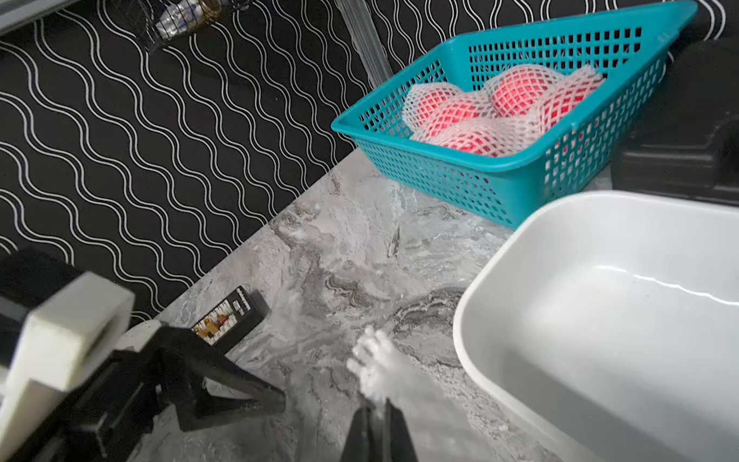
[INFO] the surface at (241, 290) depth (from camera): 18.7 inches
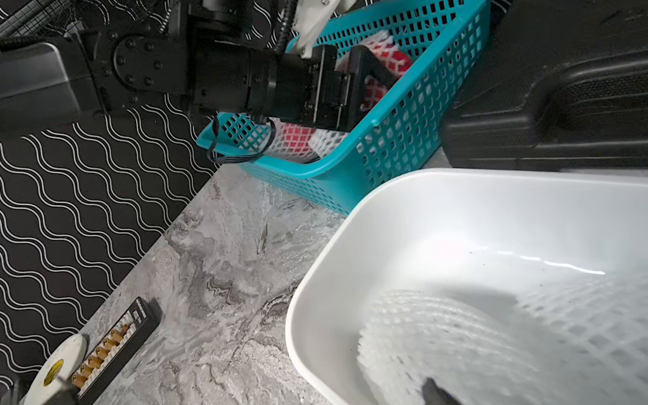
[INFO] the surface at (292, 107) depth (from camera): 13.9 inches
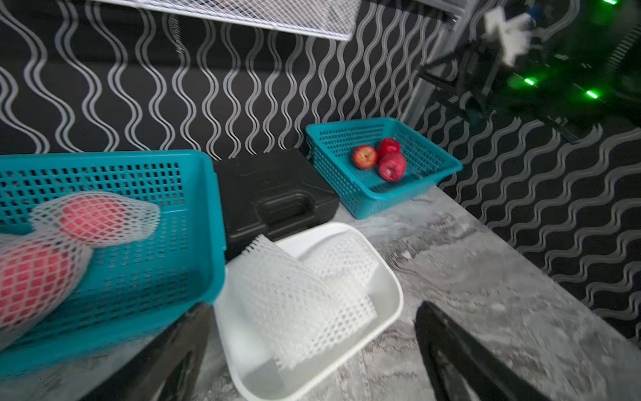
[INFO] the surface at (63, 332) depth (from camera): 10.3 inches
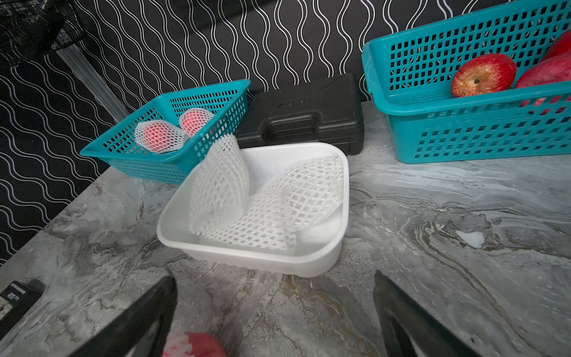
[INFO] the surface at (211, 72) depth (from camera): 21.1 inches
